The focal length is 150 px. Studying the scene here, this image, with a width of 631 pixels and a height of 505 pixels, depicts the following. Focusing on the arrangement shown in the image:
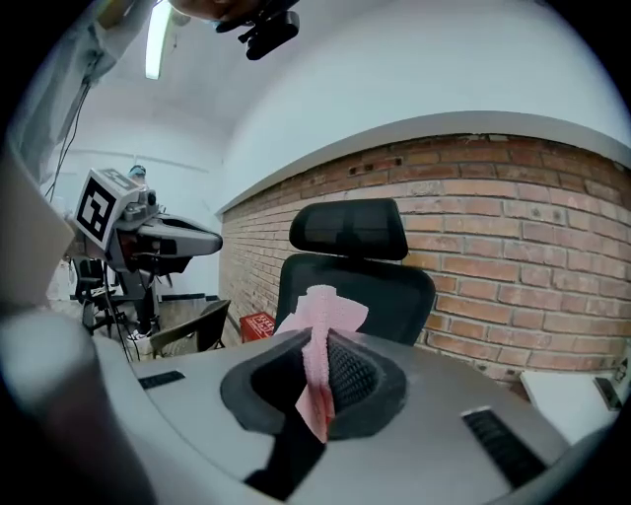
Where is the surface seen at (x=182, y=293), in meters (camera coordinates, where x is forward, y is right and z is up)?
(2.079, -2.411, -0.762)

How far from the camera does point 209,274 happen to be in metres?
2.383

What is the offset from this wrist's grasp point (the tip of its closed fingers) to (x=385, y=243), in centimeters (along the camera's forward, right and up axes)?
(28.0, 19.3, 7.4)

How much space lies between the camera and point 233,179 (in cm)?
161.6

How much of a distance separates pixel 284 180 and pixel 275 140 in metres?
0.329

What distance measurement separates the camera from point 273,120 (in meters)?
1.058

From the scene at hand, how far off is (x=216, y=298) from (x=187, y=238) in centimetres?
302.1

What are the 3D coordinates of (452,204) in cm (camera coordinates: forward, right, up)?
(42.7, 49.3, 17.0)

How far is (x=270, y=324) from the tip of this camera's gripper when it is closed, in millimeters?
1045

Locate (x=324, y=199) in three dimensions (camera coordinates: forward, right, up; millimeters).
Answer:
(822, 40, 290)

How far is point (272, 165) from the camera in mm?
959

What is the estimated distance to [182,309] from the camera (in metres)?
1.813

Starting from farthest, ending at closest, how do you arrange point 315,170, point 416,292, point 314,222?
point 315,170 > point 314,222 > point 416,292

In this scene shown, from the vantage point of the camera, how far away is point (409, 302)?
1.320 ft

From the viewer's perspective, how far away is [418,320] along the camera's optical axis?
1.251ft

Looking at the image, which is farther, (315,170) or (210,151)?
(210,151)

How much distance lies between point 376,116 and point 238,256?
5.995 feet

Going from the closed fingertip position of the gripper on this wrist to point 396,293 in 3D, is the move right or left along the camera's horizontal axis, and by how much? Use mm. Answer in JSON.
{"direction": "right", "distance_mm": 254}

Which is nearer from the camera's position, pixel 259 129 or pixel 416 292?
pixel 416 292

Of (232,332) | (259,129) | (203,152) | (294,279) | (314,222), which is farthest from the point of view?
(203,152)

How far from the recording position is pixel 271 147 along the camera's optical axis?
100.5 cm

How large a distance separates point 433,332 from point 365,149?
88.1cm

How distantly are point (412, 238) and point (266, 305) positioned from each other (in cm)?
113.4

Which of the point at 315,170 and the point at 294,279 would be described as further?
the point at 315,170

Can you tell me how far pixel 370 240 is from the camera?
0.408 meters

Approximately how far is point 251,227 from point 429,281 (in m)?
1.513

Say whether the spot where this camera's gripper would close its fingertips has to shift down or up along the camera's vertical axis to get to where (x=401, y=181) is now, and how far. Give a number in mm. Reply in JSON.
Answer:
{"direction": "up", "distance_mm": 345}
